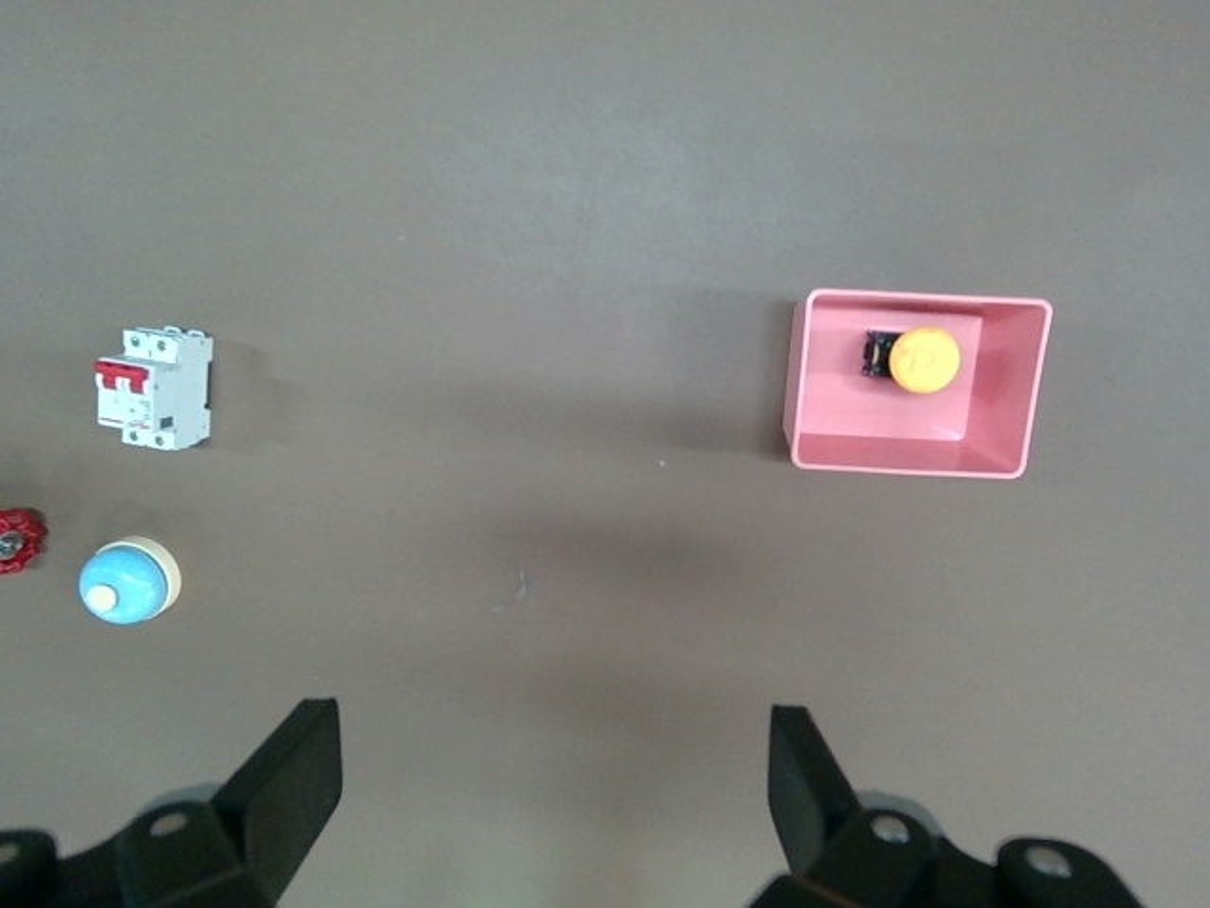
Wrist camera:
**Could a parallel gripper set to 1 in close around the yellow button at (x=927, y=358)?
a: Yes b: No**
b

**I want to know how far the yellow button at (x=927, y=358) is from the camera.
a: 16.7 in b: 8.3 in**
a

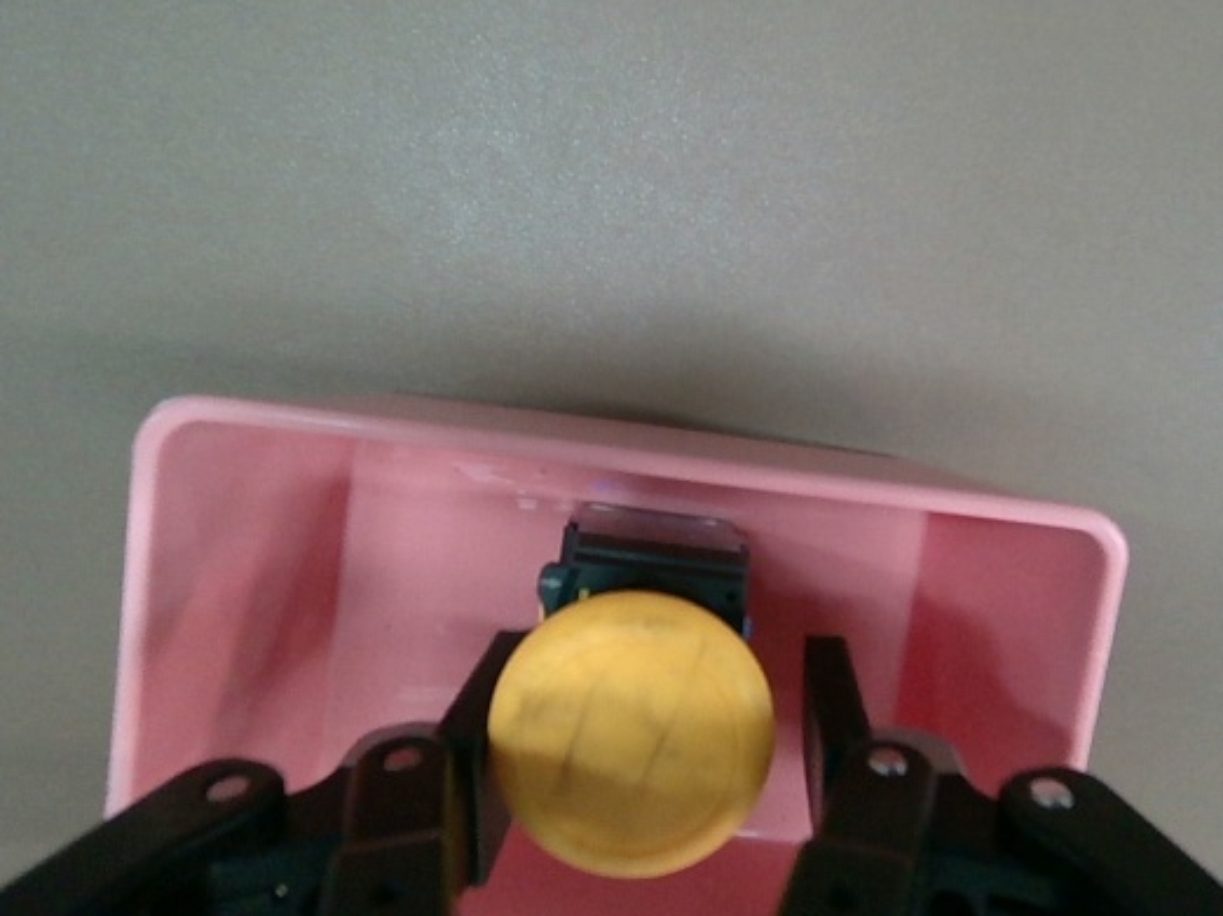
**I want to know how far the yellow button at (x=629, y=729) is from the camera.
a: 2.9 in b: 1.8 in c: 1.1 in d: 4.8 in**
d

